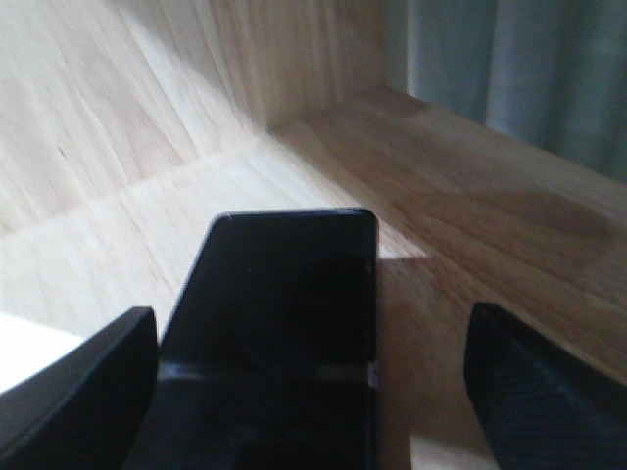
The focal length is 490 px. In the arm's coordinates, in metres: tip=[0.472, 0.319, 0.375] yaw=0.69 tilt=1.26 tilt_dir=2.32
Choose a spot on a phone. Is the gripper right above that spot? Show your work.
Phone: at (266, 386)
Where the gripper would land: (330, 411)
Gap right in the image ≈ -0.020 m
Gap up in the image ≈ 0.011 m
Image right, in the arm's axes = (cos(yaw), sin(yaw)) = (cos(0.69), sin(0.69)) = (0.771, 0.637)
Image up, in the arm's axes = (-sin(yaw), cos(yaw)) = (-0.637, 0.771)
Move = gap right × image right + gap up × image up = -0.020 × (0.771, 0.637) + 0.011 × (-0.637, 0.771) = (-0.022, -0.004) m
Target = tip + move = (0.472, 0.319) + (-0.022, -0.004) = (0.450, 0.315) m
Length of the move = √((-0.022)² + (-0.004)²) = 0.022 m
Lined up (within 0.02 m)? 0.022 ≥ 0.02, so no
